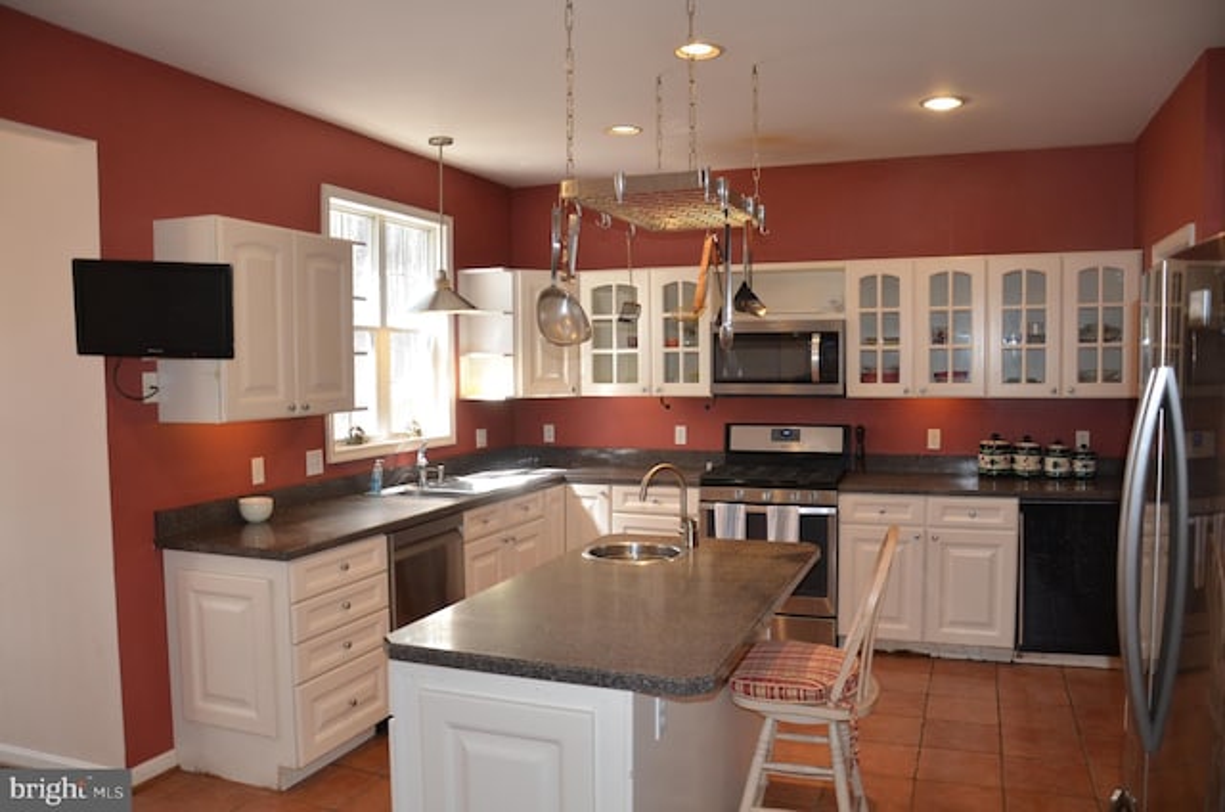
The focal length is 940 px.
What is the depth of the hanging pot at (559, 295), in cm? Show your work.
Edge pixels: (555, 203), (571, 347)
Real size ≈ 40.4 cm
Apparent size = sqrt((571 - 555)^2 + (347 - 203)^2) = 145 px
Depth = focal length * real size / apparent size = 940 * 40.4 / 145 = 261.9 cm
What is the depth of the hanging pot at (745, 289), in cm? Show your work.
Edge pixels: (743, 228), (761, 317)
Real size ≈ 28.6 cm
Apparent size = sqrt((761 - 743)^2 + (317 - 228)^2) = 91 px
Depth = focal length * real size / apparent size = 940 * 28.6 / 91 = 295.4 cm
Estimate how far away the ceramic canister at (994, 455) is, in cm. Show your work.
Edge pixels: (994, 433), (994, 476)
Real size ≈ 22.6 cm
Apparent size = 476 - 433 = 43 px
Depth = focal length * real size / apparent size = 940 * 22.6 / 43 = 494.0 cm
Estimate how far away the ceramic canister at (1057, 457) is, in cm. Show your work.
Edge pixels: (1057, 440), (1057, 478)
Real size ≈ 19.5 cm
Apparent size = 478 - 440 = 38 px
Depth = focal length * real size / apparent size = 940 * 19.5 / 38 = 482.4 cm
